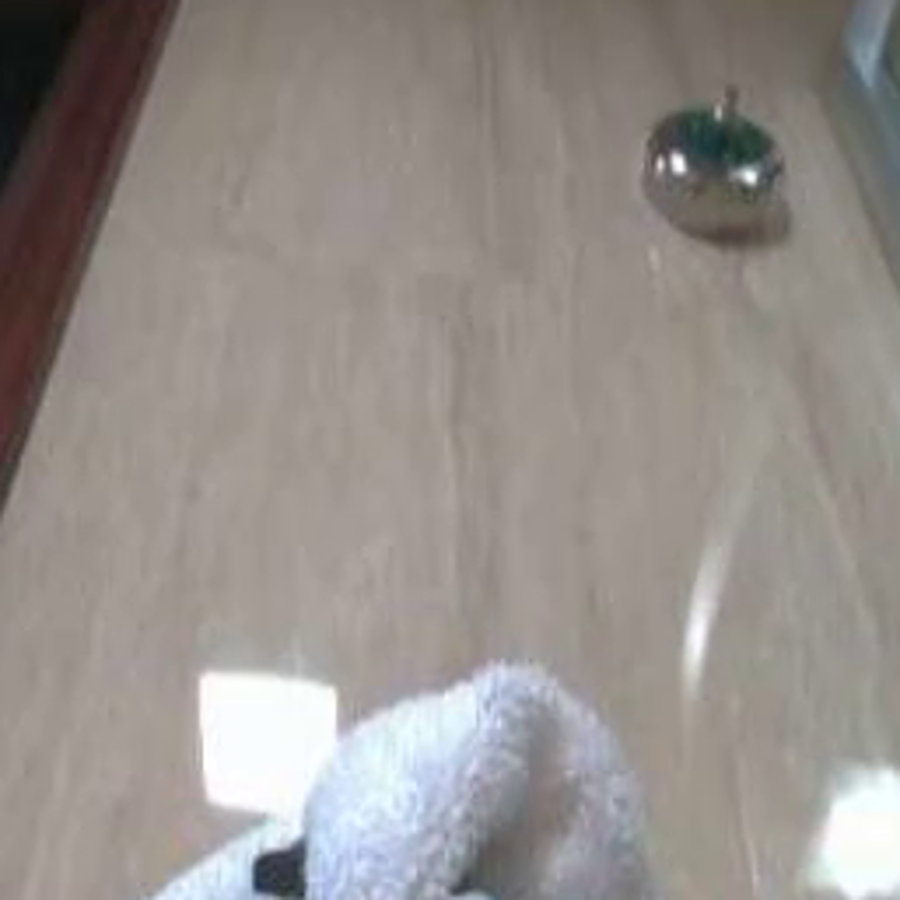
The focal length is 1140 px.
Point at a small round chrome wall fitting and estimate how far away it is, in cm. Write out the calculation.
Pixel: (712, 166)
Opposite edges: (641, 176), (784, 161)
Apparent size = √((784 - 641)² + (176 - 161)²) = 144 px
Real size ≈ 8.8 cm
Distance = focal length × real size / apparent size = 1140 × 8.8 / 144 = 69.7 cm
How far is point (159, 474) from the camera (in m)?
0.568
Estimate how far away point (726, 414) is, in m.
0.595
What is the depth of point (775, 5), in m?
0.921
